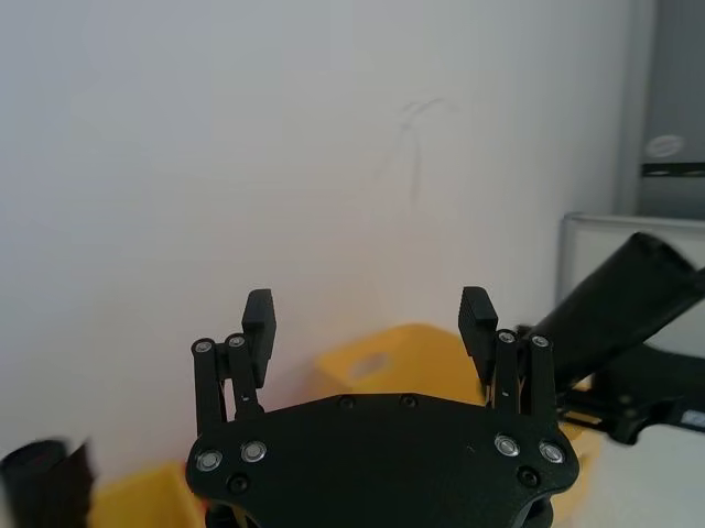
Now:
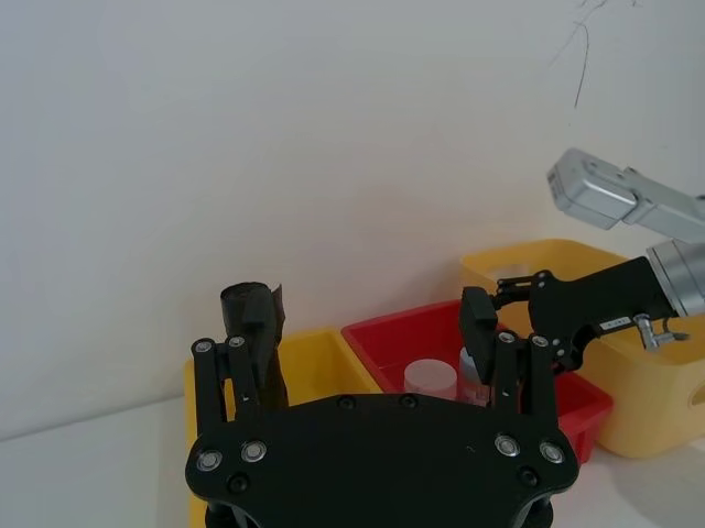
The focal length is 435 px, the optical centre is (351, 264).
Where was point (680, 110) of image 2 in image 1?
[505, 198]
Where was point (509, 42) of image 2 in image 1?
[347, 142]
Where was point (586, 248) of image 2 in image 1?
[439, 333]
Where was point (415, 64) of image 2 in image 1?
[250, 164]
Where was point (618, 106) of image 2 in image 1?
[454, 196]
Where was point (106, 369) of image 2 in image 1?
out of view
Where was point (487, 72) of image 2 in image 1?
[327, 169]
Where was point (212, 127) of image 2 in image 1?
out of view
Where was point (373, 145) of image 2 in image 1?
[208, 249]
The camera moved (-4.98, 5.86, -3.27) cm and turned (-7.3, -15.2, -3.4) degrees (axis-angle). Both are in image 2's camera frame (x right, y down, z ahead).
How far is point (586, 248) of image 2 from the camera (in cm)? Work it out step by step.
Match in image 1: (439, 333)
Lens distortion: small
With the camera's turn undone = (439, 333) rotated by (7.3, 15.2, 3.4) degrees = (564, 290)
Shift in y = 290 − 248 = 42 px
Pixels from centre = 290 − 264 = 26 px
Depth = (focal length × move down − pixels from centre × move ahead) ÷ shift = (435 × 5.86 − 26 × (-3.27)) ÷ 42 = (2549.1 − (-85.02)) ÷ 42 = 2634.12 ÷ 42 = 62.7 cm
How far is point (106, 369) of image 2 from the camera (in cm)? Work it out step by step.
Match in image 1: out of view, so can't triangulate
Estimated depth ≈ 48.4 cm
